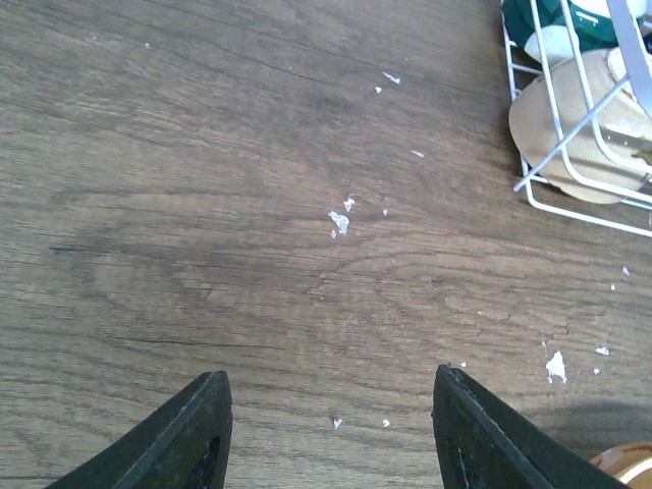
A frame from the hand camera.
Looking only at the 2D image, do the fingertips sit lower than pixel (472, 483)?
no
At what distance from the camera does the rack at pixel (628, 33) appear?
207 mm
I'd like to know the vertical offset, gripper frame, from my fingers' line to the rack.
up: 87 mm
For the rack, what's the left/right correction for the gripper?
right: 155 mm
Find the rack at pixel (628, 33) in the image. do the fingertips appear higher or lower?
lower
